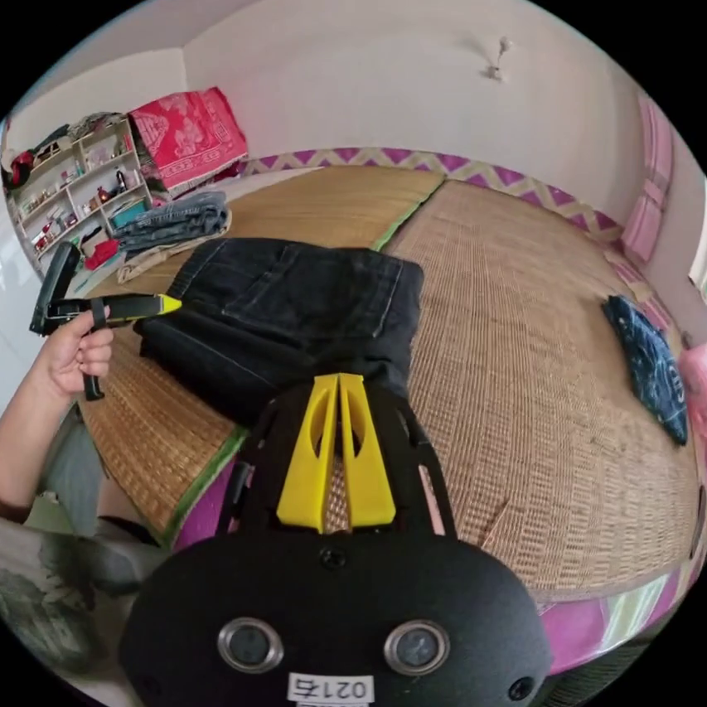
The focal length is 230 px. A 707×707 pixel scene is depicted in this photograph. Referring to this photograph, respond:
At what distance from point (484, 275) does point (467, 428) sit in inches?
15.48

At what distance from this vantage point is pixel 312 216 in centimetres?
74.3

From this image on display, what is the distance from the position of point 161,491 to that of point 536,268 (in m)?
0.939

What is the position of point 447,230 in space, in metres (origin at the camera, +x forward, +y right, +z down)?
(0.665, 0.298, -0.392)

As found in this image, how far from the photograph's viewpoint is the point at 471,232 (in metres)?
0.675

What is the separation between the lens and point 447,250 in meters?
0.563

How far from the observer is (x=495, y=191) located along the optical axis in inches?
52.53

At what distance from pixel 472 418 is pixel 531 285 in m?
0.445

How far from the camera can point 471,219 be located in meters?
0.782

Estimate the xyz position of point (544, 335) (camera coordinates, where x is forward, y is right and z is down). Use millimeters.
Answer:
(363, 362, -43)

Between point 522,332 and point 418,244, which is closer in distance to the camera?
point 522,332

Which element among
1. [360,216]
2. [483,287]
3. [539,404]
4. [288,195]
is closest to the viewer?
[539,404]

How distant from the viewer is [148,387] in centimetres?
28.6

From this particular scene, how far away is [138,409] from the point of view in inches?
10.22

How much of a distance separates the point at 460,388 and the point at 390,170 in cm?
189.0

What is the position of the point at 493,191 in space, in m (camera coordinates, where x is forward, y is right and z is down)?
(1.302, 1.009, -1.179)

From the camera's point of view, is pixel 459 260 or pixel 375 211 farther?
pixel 375 211

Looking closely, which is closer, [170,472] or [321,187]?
[170,472]

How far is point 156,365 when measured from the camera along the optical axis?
12.38 inches

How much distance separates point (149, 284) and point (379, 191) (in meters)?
1.020

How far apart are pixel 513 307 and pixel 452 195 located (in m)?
1.013

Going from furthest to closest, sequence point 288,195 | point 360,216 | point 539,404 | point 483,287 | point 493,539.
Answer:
point 288,195 > point 360,216 > point 483,287 > point 539,404 > point 493,539

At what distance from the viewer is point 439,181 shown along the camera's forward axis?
50.04 inches
